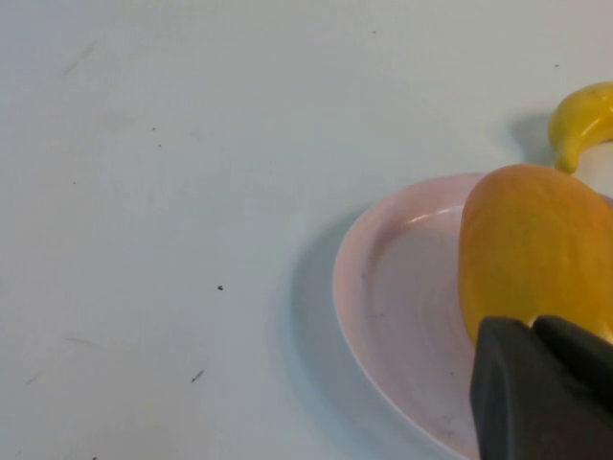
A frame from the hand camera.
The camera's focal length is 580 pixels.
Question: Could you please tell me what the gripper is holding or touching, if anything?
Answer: The dark gripper appears to be at or touching the rounded yellow-orange object on the pink plate.

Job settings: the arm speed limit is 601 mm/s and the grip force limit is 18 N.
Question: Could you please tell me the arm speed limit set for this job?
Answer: 601 mm/s

Question: Compare the depth of the spot at pixel (x=358, y=439) and the pink plate at (x=393, y=307). Which is farther?
Answer: The pink plate at (x=393, y=307)

Question: Given 0.1 meters, is the fruit at (x=536, y=249) nearer the camera than that? (yes/no)
Answer: No

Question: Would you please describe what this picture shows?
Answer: A dark gripper reaches toward a rounded yellow-orange object on a pale pink plate, with a curved yellow object beside it on a whitish surface.

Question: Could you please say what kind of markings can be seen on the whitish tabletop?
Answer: Small dark specks and faint scuffs

